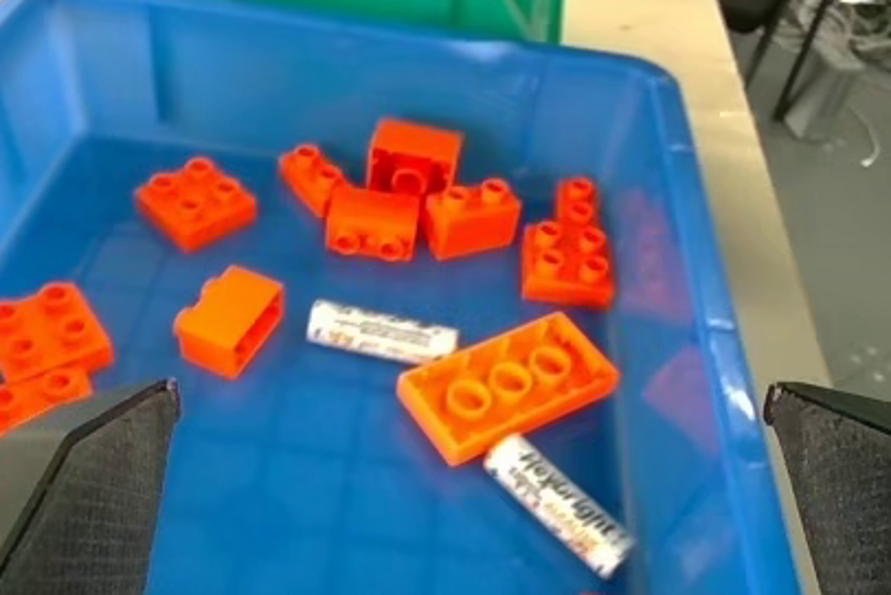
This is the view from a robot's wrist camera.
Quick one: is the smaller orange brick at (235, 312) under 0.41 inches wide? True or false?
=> false
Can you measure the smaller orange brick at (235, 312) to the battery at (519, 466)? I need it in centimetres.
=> approx. 9 centimetres
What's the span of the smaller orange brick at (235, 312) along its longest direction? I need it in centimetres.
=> approx. 3 centimetres
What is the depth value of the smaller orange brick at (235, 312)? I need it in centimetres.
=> approx. 26 centimetres
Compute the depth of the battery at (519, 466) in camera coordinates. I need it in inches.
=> approx. 9 inches
